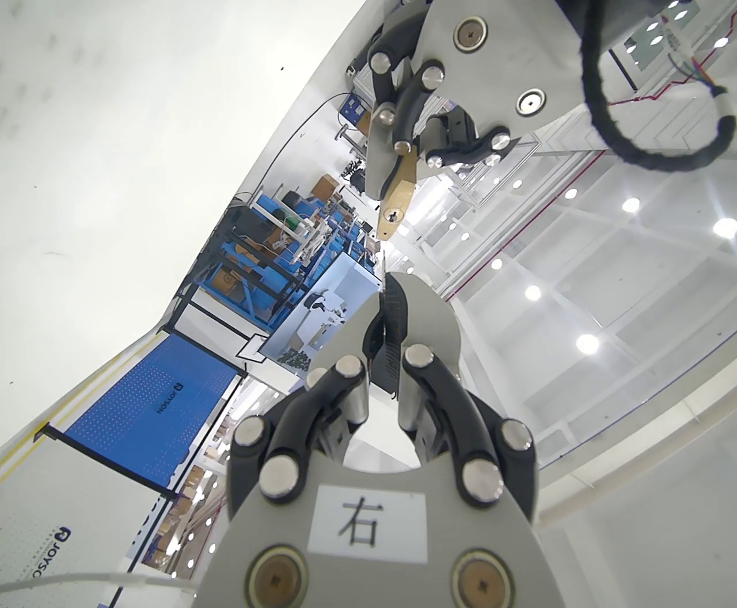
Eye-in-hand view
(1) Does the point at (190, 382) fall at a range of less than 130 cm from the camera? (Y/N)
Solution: N
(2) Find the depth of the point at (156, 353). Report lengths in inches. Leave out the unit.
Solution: 114.3
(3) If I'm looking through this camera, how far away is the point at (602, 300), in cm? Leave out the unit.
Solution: 460.4
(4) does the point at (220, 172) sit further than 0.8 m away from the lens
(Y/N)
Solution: N
